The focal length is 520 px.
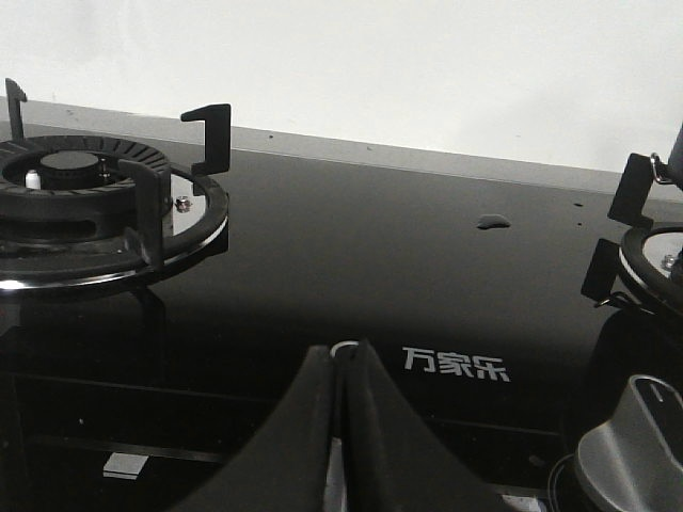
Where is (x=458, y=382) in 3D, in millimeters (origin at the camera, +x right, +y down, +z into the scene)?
(50, 63, 227)

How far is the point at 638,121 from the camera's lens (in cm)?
54.0

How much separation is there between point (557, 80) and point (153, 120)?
1.345 feet

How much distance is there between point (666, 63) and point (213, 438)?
1.782 feet

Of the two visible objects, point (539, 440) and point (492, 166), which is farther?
point (492, 166)

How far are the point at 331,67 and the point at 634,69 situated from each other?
29.6cm

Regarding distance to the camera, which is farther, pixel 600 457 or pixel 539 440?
pixel 539 440

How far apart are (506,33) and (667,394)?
0.419m

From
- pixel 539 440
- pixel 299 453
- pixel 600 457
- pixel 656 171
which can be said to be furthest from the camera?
pixel 656 171

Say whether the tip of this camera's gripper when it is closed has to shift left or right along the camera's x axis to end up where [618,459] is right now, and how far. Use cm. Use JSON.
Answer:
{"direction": "right", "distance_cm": 9.0}

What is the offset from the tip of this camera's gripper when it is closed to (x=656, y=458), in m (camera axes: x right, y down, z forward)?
(0.093, 0.032, 0.039)

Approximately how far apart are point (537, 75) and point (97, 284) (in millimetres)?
448

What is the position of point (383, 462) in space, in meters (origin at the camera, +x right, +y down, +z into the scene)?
(0.006, 0.031, 0.072)

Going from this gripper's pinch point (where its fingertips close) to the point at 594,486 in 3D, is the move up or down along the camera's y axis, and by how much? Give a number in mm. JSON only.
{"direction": "down", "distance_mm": 48}

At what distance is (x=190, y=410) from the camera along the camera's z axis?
19.8cm

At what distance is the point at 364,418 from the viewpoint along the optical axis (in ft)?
0.275

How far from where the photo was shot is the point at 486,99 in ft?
1.758

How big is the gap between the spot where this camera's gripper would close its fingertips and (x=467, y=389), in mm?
124

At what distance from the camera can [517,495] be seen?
0.585 feet

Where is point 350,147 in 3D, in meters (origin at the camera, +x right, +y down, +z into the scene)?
(0.009, -0.089, 0.538)

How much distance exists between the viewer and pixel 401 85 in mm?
533

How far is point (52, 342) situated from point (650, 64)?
0.555 meters

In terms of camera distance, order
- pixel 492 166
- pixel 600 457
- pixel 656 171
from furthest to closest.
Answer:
1. pixel 492 166
2. pixel 656 171
3. pixel 600 457

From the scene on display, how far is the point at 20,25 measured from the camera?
519 mm

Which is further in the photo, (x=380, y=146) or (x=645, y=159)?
(x=380, y=146)

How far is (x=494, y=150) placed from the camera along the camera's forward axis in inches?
21.99

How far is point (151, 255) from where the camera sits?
0.262 m
